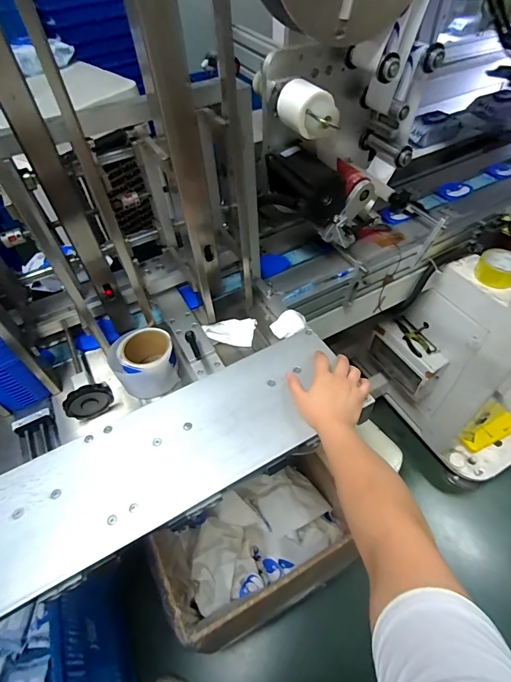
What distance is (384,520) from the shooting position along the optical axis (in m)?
0.338

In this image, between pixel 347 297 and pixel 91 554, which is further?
pixel 347 297

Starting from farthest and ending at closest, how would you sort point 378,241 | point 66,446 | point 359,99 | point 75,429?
point 378,241 > point 359,99 > point 75,429 > point 66,446

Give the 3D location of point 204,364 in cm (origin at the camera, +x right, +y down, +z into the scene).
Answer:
(-8.9, 4.1, 65.8)

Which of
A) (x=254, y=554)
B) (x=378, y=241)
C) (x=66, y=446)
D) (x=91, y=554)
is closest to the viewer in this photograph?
(x=91, y=554)

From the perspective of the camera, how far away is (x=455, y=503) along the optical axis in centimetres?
136.0

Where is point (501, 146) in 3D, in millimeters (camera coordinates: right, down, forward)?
(742, -585, 1126)

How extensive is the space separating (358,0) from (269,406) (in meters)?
0.609

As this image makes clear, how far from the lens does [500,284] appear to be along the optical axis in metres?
0.898

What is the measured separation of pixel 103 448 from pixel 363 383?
1.343 feet

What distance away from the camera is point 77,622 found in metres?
0.966

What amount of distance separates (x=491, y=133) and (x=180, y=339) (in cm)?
129.3

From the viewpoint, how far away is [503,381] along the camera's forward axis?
1.005m

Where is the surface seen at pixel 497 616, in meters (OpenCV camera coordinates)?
(0.773, 0.879, 1.195)

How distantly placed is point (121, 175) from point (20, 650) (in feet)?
4.359

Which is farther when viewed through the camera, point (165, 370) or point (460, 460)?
point (460, 460)

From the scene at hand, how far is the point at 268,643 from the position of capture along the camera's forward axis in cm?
113.3

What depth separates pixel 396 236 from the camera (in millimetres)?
897

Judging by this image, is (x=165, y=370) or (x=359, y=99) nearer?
(x=165, y=370)

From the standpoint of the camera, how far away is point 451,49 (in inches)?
63.14

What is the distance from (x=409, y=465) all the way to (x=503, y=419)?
382 mm

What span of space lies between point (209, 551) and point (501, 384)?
957 millimetres

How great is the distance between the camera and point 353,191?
73.2 centimetres
